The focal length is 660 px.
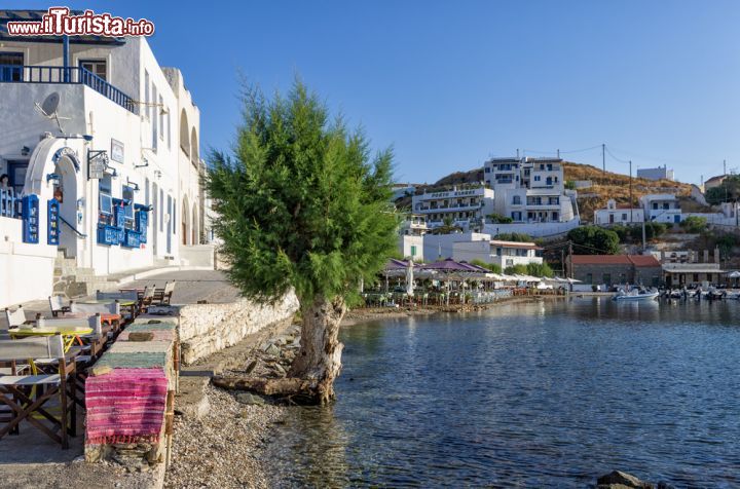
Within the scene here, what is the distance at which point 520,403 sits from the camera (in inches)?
618

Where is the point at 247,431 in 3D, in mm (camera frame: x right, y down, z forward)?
(-2103, 3211, 11312)

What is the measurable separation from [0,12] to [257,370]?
20962 millimetres

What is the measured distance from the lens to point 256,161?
515 inches

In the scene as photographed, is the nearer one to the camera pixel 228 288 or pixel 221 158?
pixel 221 158

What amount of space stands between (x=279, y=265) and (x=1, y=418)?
20.1 feet

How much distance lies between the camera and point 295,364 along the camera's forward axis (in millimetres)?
14453

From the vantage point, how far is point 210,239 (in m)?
46.6

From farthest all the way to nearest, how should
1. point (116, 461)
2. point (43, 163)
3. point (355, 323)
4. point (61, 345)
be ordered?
point (355, 323), point (43, 163), point (61, 345), point (116, 461)

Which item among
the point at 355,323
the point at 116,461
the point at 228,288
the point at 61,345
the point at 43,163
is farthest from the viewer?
the point at 355,323

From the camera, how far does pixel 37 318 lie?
10.3 meters

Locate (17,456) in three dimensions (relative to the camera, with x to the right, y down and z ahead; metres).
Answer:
(-3.44, 2.07, 6.45)

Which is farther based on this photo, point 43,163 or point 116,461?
point 43,163

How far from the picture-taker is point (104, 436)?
6289mm

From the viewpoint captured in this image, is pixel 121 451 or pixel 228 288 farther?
pixel 228 288

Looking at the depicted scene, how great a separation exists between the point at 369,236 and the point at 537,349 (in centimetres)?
1602

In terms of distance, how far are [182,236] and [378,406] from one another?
27127 mm

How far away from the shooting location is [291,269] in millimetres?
13047

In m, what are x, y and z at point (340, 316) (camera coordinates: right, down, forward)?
(-0.63, 1.56, 14.20)

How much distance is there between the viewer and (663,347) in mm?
28688

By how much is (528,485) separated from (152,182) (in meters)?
23.8

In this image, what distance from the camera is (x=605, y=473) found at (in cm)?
1036

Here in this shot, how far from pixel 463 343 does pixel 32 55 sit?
21695 mm
